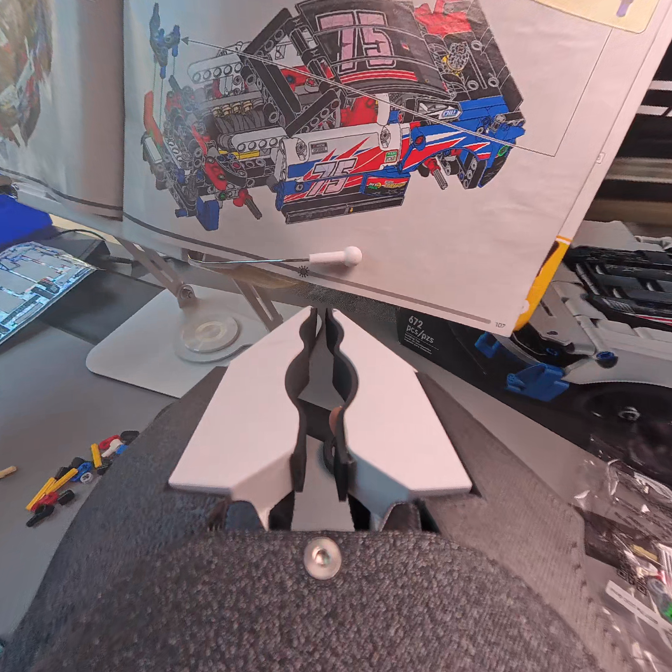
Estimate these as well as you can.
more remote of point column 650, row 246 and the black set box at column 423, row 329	the black set box at column 423, row 329
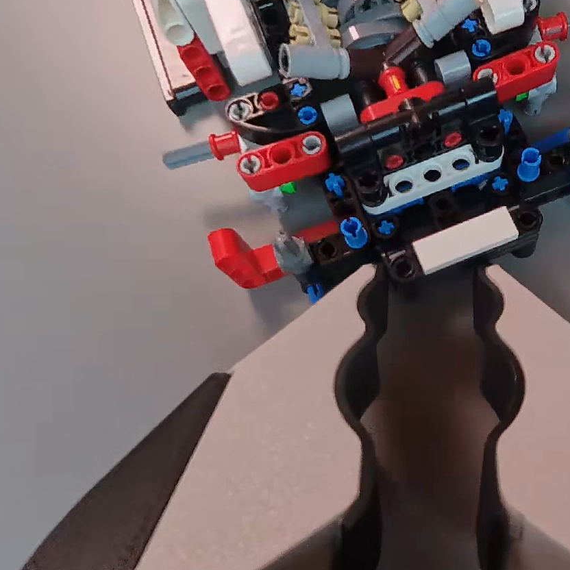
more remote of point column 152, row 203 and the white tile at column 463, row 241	point column 152, row 203
